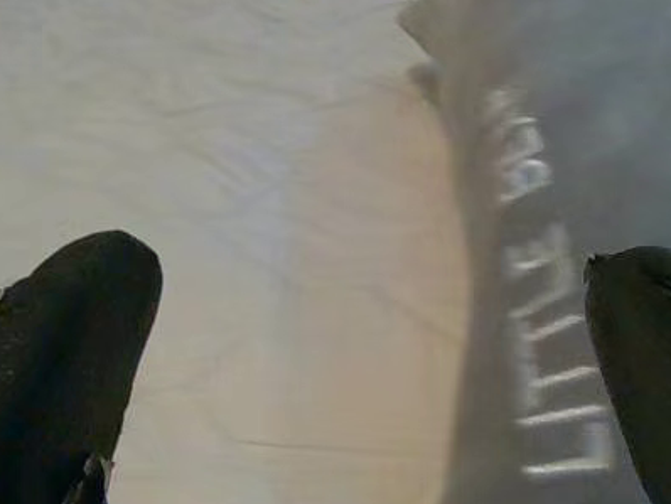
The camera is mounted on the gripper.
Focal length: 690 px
From where this photo was taken, how far away is the spot at pixel (290, 100)?
Answer:
approx. 20.8 inches
Estimate how far from the lens the spot at pixel (53, 420) is.
Answer:
approx. 2.6 inches
Is distance camera to the spot at pixel (370, 4) smaller than 10 inches? Write 1 for yes and 0 for no.
Answer:
0
In the actual world, the spot at pixel (370, 4) is how far from the spot at pixel (140, 319)?
Answer:
approx. 23.4 inches
Need to know the nearer one: the spot at pixel (140, 319) or the spot at pixel (552, 346).
Answer:
the spot at pixel (140, 319)
Compare the depth of the spot at pixel (226, 309) and the spot at pixel (81, 2). Which is farther?
Answer:
the spot at pixel (81, 2)
What is the direct line distance between the spot at pixel (290, 100) and the spot at pixel (81, 2)?
Answer:
approx. 15.5 inches
